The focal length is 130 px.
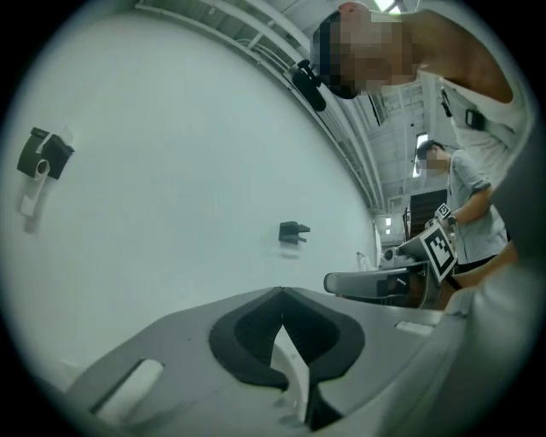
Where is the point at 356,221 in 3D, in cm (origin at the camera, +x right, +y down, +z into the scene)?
(135.9, 5.4, 195.3)

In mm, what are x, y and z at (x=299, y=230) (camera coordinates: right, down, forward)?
(137, 70, 701)

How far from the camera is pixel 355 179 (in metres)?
2.49

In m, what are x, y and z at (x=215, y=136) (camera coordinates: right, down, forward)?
(-0.268, -0.367, 0.495)

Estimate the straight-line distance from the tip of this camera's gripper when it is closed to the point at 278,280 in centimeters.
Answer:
58.4

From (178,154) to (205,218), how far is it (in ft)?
0.88

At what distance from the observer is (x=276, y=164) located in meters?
0.75

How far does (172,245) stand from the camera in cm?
34.7

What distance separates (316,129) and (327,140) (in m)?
0.32

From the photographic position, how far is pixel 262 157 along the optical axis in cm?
67.7

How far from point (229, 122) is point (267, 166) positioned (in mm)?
312

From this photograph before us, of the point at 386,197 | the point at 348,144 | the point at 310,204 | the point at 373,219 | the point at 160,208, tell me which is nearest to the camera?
the point at 160,208

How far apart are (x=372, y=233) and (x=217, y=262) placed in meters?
4.45

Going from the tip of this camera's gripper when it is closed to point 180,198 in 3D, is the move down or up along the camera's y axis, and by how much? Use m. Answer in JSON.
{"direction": "up", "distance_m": 0.122}

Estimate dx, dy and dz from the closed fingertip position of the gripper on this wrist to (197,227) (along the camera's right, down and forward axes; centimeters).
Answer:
(-28.0, -2.1, 30.3)

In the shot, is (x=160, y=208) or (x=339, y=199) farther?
(x=339, y=199)

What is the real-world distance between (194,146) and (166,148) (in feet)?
0.36

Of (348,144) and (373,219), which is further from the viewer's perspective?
(373,219)

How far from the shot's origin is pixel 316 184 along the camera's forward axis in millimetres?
1073

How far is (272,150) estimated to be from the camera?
0.75m

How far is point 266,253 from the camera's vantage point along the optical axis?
0.60m

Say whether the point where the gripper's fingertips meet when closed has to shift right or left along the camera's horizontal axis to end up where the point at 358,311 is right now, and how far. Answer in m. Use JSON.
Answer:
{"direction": "right", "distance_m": 0.037}

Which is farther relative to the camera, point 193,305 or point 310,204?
point 310,204

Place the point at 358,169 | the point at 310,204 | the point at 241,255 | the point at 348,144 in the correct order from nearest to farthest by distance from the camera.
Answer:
1. the point at 241,255
2. the point at 310,204
3. the point at 348,144
4. the point at 358,169

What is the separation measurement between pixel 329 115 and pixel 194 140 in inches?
63.38

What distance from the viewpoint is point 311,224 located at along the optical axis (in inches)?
36.27

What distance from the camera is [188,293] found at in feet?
1.15
